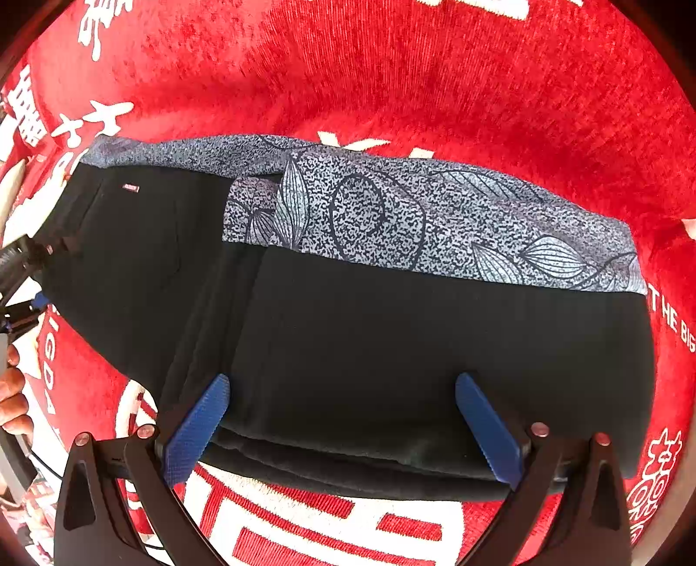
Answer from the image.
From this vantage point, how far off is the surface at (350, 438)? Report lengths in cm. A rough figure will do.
Approximately 10cm.
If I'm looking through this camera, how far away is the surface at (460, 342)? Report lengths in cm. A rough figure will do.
Approximately 12cm.
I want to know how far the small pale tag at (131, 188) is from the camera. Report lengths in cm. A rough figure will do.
Approximately 17cm.
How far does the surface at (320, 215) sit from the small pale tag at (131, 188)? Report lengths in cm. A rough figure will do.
Approximately 20cm.
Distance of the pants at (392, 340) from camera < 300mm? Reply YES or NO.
YES.
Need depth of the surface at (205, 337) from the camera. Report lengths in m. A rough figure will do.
Approximately 0.13m.
